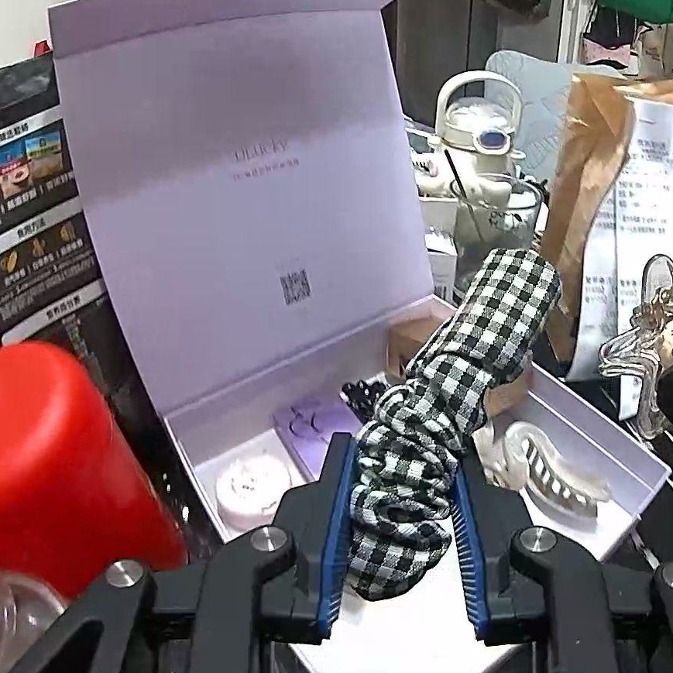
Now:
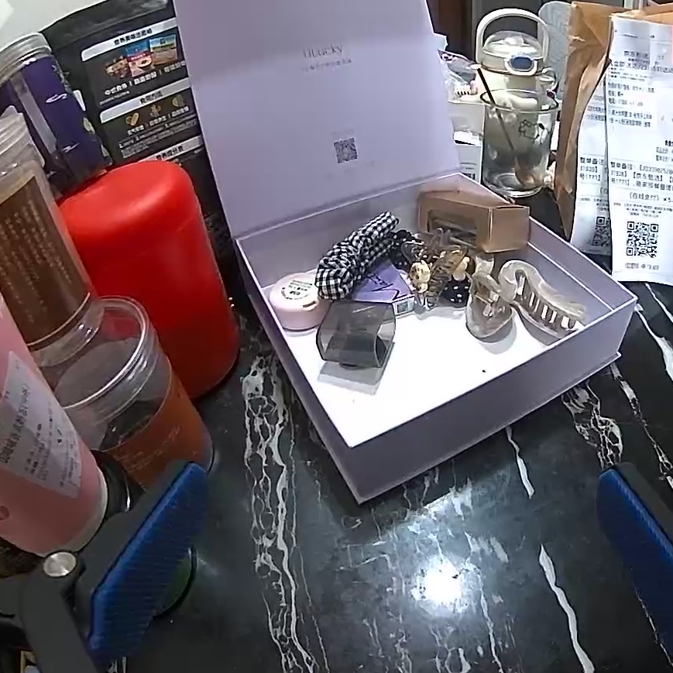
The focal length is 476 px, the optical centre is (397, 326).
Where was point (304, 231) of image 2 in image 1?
[250, 397]
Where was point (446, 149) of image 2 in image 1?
[419, 269]
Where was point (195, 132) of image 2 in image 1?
[94, 275]
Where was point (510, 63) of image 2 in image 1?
[479, 140]
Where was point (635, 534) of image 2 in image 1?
on the gripper
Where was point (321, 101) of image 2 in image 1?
[261, 222]
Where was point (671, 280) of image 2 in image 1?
out of view
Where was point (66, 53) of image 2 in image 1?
out of view
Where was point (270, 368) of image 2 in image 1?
hidden
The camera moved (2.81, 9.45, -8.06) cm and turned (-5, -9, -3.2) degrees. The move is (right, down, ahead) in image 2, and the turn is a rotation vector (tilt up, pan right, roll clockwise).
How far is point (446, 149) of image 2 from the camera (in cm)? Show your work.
Match in image 1: (419, 269)
Lens distortion: too large to triangulate
Depth by eye ≈ 42.4 cm
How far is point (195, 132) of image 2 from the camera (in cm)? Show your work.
Match in image 1: (94, 275)
Lens distortion: too large to triangulate
Depth by eye ≈ 32.7 cm
